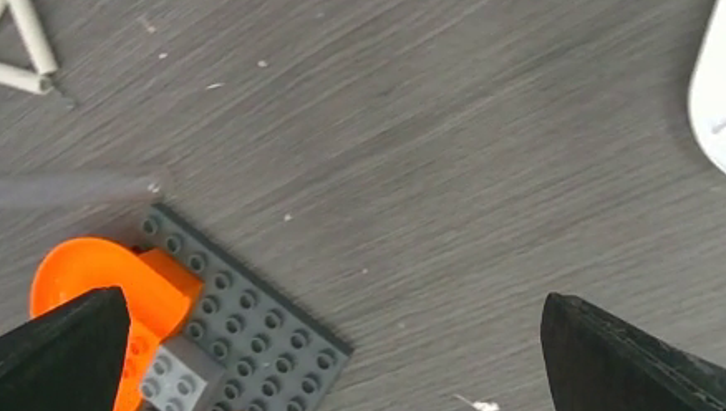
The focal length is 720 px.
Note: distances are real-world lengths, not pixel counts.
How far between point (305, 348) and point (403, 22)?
157 millimetres

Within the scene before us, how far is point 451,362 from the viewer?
326mm

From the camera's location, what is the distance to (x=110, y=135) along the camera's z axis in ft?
1.225

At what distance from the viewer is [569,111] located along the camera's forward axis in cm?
29.0

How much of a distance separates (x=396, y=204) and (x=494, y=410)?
0.337 feet

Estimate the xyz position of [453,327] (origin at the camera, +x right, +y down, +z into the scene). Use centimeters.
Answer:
(4.0, 5.5, 32.3)

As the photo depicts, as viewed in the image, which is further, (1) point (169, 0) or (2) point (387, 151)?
(1) point (169, 0)

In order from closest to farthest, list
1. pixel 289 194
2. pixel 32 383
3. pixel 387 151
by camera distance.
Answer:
pixel 32 383, pixel 387 151, pixel 289 194

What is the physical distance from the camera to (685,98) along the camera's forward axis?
274 mm

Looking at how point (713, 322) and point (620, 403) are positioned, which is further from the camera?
point (713, 322)

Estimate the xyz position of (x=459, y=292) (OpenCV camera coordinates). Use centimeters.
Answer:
(4.3, 3.9, 31.9)

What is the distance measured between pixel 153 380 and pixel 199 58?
0.527ft

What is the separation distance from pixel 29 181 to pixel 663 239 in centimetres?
32.5

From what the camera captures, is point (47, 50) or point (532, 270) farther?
point (47, 50)

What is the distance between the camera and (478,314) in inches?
12.52

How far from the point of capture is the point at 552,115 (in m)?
0.292

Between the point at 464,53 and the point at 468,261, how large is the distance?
0.089m

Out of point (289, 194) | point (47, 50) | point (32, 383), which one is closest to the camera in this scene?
point (32, 383)

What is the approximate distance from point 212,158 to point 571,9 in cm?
17.9

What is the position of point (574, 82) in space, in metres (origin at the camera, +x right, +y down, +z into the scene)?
(0.084, -0.049, 0.287)

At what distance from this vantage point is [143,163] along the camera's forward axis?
0.369 metres

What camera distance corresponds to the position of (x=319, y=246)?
341 millimetres

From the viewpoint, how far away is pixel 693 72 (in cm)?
27.1
